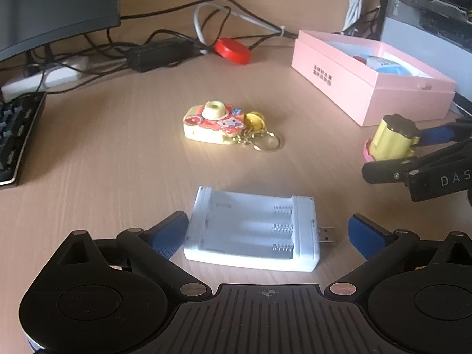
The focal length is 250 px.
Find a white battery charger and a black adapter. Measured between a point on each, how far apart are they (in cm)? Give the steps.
White battery charger: pixel (253, 232), depth ~ 13.2 cm
Black adapter: pixel (155, 54), depth ~ 34.5 cm
Offset in the image plane ~ 25.8 cm
Depth offset = 34.5 - 13.2 = 21.3 cm
Straight-line distance = sqrt(offset in the image plane**2 + depth offset**2) = sqrt(25.8**2 + 21.3**2) = 33.5 cm
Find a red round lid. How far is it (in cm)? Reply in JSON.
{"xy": [233, 51], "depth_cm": 36.8}
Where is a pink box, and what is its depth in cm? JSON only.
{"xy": [369, 83], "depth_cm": 24.9}
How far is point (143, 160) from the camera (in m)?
0.192
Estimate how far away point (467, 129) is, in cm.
18.4
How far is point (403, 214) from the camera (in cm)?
17.5
